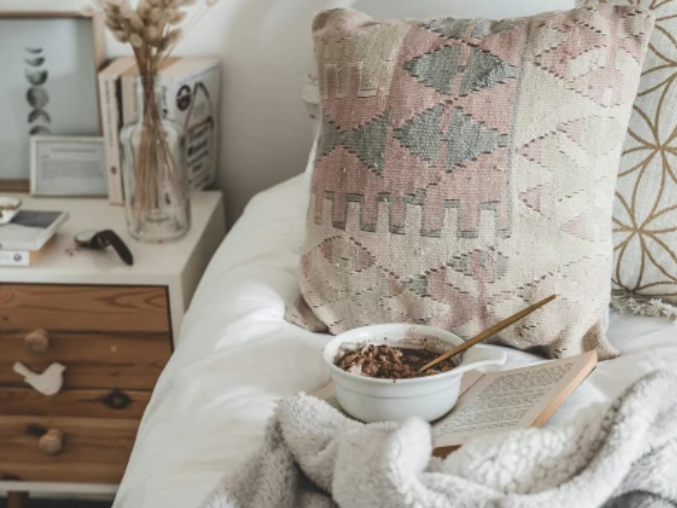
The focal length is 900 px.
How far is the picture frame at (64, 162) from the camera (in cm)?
164.3
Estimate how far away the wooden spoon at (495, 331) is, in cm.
91.8
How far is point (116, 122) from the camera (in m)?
1.525
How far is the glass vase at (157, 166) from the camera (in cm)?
142.3
